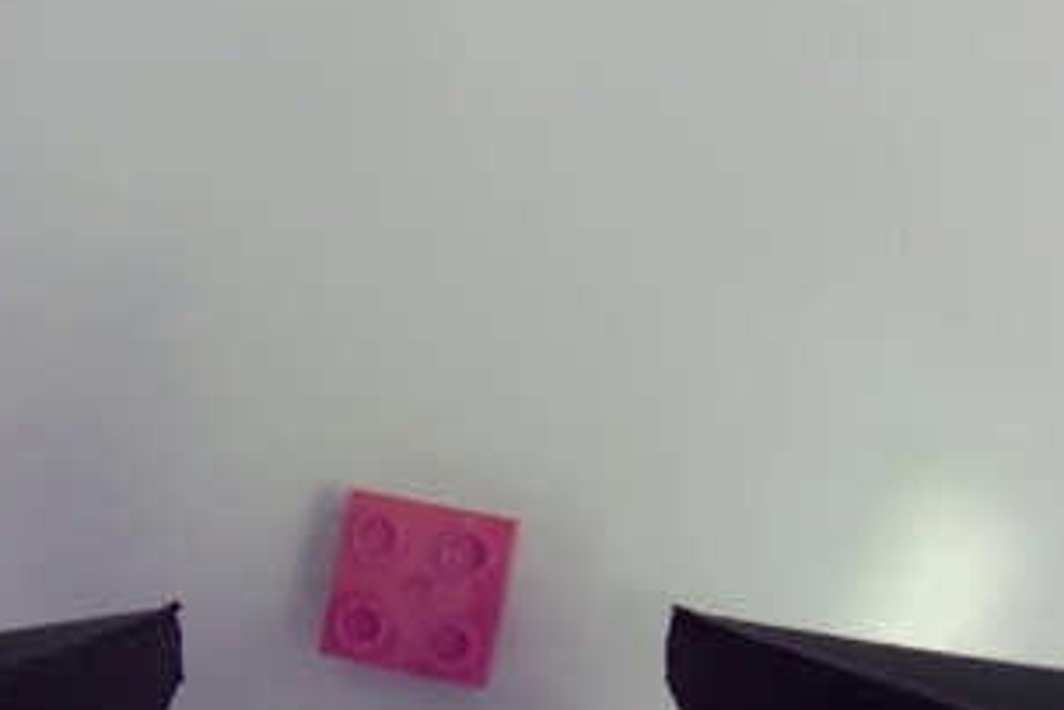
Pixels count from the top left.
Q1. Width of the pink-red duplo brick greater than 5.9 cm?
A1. No.

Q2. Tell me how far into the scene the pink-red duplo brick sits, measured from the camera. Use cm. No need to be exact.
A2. I'd say 14 cm.

